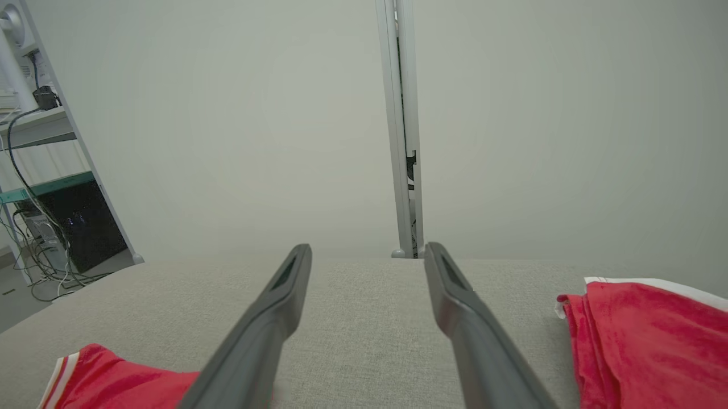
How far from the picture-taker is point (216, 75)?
0.689 metres

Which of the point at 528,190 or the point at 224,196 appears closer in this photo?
the point at 528,190

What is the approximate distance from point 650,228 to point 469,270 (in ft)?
1.707

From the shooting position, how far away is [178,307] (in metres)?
0.414

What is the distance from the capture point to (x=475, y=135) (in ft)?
2.041

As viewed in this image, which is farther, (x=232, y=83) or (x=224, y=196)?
(x=224, y=196)

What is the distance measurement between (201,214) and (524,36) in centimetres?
93.8

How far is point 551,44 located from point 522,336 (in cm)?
56.9

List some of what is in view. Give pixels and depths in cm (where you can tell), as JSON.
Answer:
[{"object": "metal rack", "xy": [39, 122]}, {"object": "dark computer case", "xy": [85, 226], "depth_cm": 130.2}]

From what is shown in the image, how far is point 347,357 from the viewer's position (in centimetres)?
27.7

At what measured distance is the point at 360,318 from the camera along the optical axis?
33.0cm

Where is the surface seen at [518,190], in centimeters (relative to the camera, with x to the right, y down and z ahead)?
(35.6, -8.7, 64.1)

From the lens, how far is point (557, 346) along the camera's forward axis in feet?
0.846

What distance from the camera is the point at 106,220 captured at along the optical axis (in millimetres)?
1409

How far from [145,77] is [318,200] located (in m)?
0.563

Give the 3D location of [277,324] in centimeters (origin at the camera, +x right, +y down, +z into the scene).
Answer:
(-2.4, 2.7, 7.9)

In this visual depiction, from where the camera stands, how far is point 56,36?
0.709 m

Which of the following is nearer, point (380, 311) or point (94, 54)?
point (380, 311)
